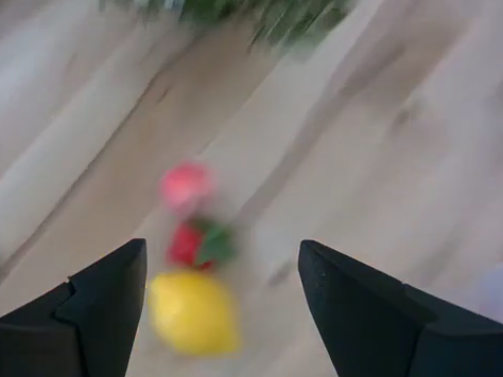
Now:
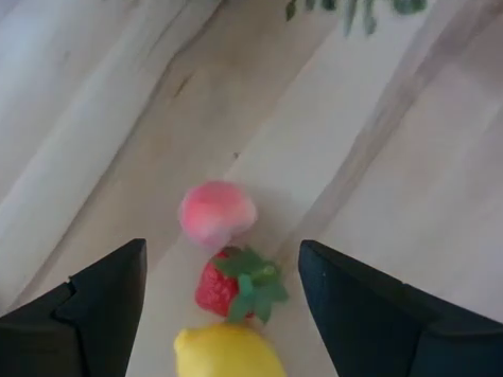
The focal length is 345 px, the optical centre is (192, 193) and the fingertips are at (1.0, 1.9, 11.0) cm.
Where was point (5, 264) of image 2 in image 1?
[5, 224]
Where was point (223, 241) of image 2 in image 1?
[192, 208]
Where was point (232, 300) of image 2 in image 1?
[197, 253]
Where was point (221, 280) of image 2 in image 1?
[189, 237]
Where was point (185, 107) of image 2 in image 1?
[166, 110]
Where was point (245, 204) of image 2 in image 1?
[210, 183]
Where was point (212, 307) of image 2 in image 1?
[181, 258]
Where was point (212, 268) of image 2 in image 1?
[183, 228]
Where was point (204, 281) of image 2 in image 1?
[176, 237]
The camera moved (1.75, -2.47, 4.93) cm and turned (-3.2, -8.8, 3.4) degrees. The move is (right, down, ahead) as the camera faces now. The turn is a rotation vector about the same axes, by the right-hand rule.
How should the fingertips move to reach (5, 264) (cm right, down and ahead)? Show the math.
Same point in image 1: (5, 224)
Lens distortion: small
With the camera's turn undone = (5, 224) rotated by (3.2, 8.8, -3.4) degrees = (71, 212)
Disparity in x = 71 - 5 = 66 px
Pixels from centre = 71 - 192 = -121 px
Depth = (focal length * move right - pixels from centre * move ahead) / disparity = (345 * 1.75 - (-121) * 4.93) / 66 = (603.75 - (-596.53)) / 66 = 1200.28 / 66 = 18.2 cm
Right of the camera = (x - centre x) * depth / focal length = (5 - 192) * 18.2 / 345 = -9.9 cm
Down from the camera = (y - centre y) * depth / focal length = (264 - 193) * 18.2 / 345 = 3.7 cm
Offset = (right, down, depth) - fingertips = (-9.9, 3.7, 18.2) - (1.0, 1.9, 11.0) = (-10.9, 1.8, 7.2) cm
Would closing now pinch that exact spot? no
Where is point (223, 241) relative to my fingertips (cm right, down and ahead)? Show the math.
Same point in image 1: (192, 208)
Lens distortion: small
With the camera's turn undone = (192, 208) rotated by (3.2, 8.8, -3.4) degrees = (246, 187)
Disparity in y = 187 - 241 = -54 px
Pixels from centre = 187 - 193 = -6 px
Depth = (focal length * move down - pixels from centre * move ahead) / disparity = (345 * (-2.47) - (-6) * 4.93) / (-54) = (-852.15 - (-29.58)) / (-54) = -822.57 / (-54) = 15.2 cm
Right of the camera = (x - centre x) * depth / focal length = (223 - 192) * 15.2 / 345 = 1.4 cm
Down from the camera = (y - centre y) * depth / focal length = (241 - 193) * 15.2 / 345 = 2.1 cm
Offset = (right, down, depth) - fingertips = (1.4, 2.1, 15.2) - (1.0, 1.9, 11.0) = (0.4, 0.2, 4.2) cm
Would closing now pinch that exact spot? no
